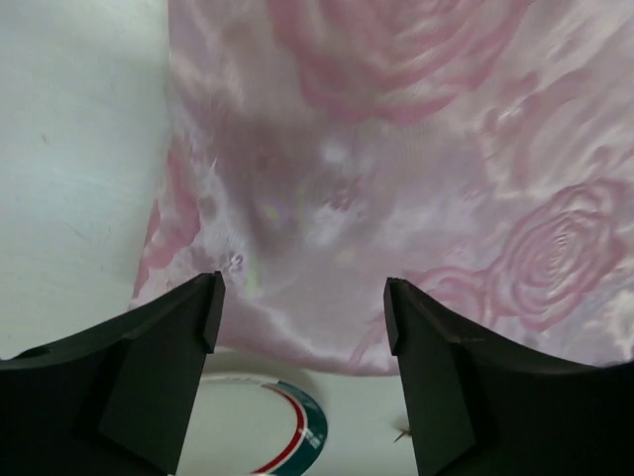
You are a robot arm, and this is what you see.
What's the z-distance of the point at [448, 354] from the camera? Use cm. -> 8.4 centimeters
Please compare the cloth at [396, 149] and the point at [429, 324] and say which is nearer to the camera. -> The point at [429, 324]
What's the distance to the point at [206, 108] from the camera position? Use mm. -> 206 millimeters
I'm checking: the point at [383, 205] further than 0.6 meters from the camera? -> Nope
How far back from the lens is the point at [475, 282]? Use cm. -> 32.0 centimeters
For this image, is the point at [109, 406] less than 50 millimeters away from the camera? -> Nope
